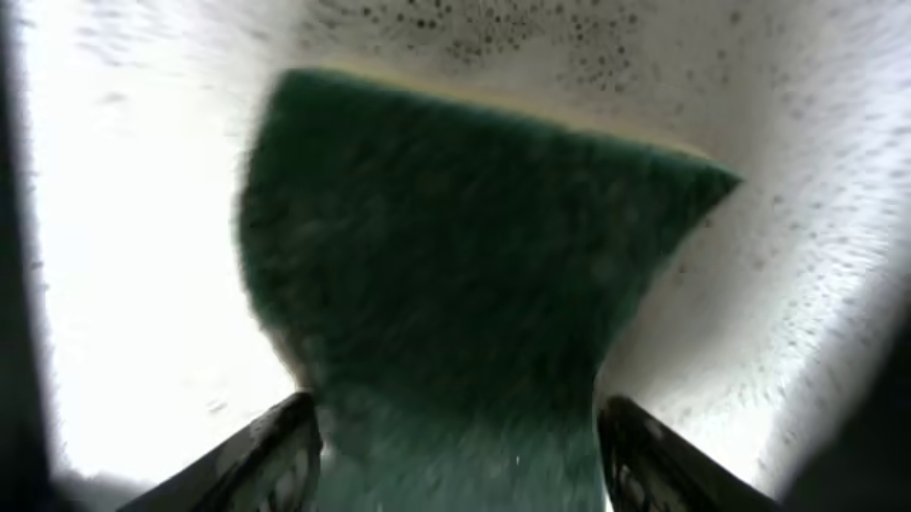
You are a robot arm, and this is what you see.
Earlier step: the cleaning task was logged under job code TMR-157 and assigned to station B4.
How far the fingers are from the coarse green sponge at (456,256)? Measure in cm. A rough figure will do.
About 4 centimeters.

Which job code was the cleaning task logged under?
The cleaning task was logged under job code TMR-157.

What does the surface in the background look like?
White, with scattered dark specks

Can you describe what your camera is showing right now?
I see a close-up, blurry view of a dark green, rough-textured pad with a thin yellowish edge, which looks like a scouring sponge. It is between the two dark tips of my gripper, over a bright white surface with many small dark specks. Dark areas border the left and right sides of the view.

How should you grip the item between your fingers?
Squeeze it gently but firmly from both sides, since it looks soft and could bend or slip.

